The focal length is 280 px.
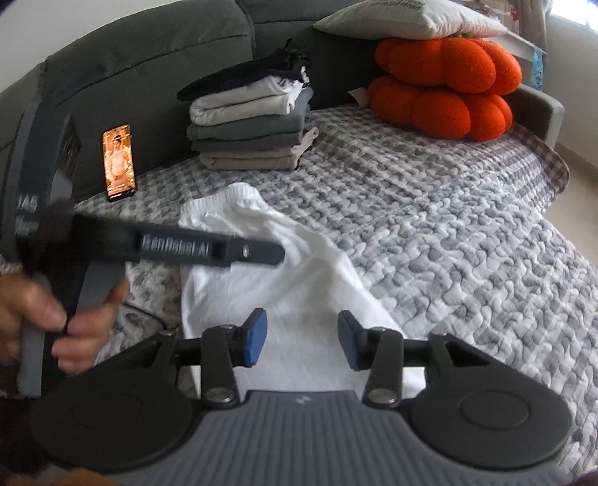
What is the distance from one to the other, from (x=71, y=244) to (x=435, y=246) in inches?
12.28

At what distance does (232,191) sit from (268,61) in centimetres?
20.9

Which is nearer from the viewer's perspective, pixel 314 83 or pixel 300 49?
pixel 300 49

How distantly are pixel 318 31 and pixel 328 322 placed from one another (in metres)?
0.781

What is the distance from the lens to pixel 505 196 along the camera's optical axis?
1.065 feet

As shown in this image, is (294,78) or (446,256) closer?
(446,256)

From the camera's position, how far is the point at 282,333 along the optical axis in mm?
214

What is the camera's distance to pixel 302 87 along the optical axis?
433 millimetres

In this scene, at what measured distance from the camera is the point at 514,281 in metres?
0.230

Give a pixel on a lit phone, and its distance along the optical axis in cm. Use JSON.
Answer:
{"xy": [119, 162], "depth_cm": 48.9}

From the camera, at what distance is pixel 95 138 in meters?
0.483

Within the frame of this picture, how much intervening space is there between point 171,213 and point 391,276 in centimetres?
35.3

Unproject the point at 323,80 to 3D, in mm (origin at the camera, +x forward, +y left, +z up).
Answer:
(663, -64, 459)

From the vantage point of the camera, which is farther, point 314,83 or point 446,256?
point 314,83

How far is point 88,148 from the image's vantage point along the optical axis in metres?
0.483

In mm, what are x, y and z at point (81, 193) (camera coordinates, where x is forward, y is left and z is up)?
(512, 531, 133)

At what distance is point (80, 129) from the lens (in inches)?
18.34

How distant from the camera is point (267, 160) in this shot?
0.474 m

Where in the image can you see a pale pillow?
(404, 18)
